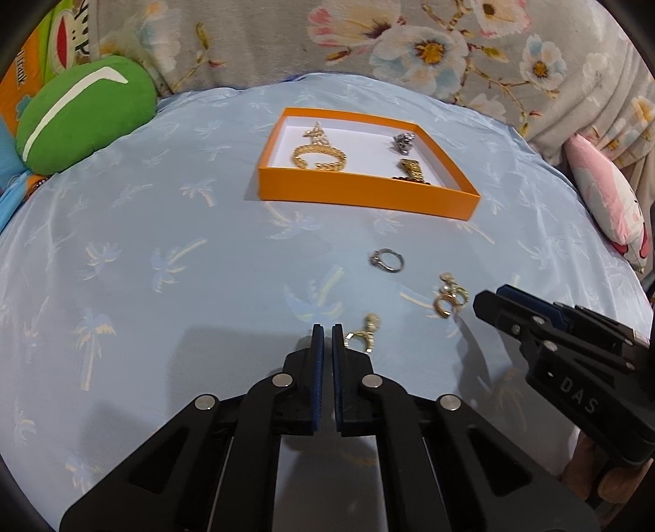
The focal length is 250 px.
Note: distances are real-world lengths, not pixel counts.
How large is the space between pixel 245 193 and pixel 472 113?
0.591 metres

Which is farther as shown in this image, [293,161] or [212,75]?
[212,75]

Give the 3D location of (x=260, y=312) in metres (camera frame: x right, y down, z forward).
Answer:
(-0.038, 0.026, 0.138)

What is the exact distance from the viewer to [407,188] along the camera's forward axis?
20.0 centimetres

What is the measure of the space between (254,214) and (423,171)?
0.215 m

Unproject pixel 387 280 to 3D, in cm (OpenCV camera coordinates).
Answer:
(4.0, 1.0, 16.4)

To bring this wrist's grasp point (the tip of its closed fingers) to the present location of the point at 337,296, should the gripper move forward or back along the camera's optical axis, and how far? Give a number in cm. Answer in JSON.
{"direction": "forward", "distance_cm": 2.1}

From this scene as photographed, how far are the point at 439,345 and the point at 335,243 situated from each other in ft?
0.328

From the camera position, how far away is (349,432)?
65mm

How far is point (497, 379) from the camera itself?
0.121 metres

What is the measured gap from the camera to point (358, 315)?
5.66 inches

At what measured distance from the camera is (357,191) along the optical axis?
20.2cm

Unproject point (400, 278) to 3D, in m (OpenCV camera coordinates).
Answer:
(0.049, 0.009, 0.166)

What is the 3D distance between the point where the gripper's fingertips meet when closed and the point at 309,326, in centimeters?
1.1

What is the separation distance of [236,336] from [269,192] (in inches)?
4.85

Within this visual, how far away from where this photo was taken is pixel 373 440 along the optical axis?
98 mm

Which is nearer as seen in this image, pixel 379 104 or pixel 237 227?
pixel 237 227

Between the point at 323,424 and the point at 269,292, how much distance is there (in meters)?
0.081

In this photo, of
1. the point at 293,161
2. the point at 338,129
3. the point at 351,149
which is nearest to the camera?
the point at 293,161

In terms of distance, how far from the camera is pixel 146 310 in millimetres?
125

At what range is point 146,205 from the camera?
18.8 centimetres

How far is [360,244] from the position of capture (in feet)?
0.601

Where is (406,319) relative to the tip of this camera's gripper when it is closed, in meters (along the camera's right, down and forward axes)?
(0.048, -0.002, 0.015)

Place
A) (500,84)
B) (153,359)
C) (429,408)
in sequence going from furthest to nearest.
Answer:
(500,84) > (153,359) > (429,408)

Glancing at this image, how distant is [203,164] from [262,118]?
152 millimetres

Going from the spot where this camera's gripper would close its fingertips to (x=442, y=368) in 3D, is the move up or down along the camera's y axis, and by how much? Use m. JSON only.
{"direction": "down", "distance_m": 0.024}

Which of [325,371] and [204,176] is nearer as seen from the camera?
[325,371]
